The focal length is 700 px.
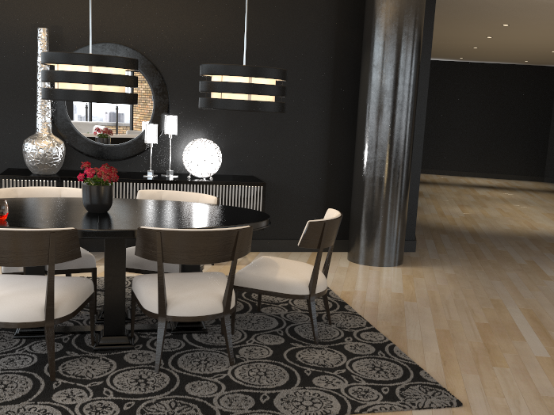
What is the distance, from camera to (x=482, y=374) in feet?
13.0

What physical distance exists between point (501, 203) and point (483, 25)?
3470 mm

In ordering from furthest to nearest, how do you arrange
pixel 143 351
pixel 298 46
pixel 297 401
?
pixel 298 46 → pixel 143 351 → pixel 297 401

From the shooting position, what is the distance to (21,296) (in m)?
3.63

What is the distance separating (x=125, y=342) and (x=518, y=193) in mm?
11341

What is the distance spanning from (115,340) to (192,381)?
0.67 meters

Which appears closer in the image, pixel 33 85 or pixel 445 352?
pixel 445 352

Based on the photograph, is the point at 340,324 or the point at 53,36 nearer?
the point at 340,324

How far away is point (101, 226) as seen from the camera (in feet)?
12.5

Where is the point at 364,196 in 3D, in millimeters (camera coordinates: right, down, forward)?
(834, -107, 6599)

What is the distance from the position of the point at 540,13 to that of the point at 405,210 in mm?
3577

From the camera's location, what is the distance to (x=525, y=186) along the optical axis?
605 inches

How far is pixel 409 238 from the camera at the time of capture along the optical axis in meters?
7.41

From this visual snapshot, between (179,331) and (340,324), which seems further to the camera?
(340,324)

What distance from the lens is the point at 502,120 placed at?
16.7 meters

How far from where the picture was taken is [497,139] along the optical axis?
16757mm

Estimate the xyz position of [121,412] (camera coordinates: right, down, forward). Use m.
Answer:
(-0.72, 0.96, 3.26)

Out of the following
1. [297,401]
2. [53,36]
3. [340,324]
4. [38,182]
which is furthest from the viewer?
[53,36]

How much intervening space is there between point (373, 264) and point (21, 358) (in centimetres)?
363

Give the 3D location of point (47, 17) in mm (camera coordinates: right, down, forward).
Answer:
(-2000, -1656, 6286)

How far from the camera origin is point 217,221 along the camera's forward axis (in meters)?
4.14

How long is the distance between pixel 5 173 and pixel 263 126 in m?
2.38

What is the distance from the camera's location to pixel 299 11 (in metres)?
6.77
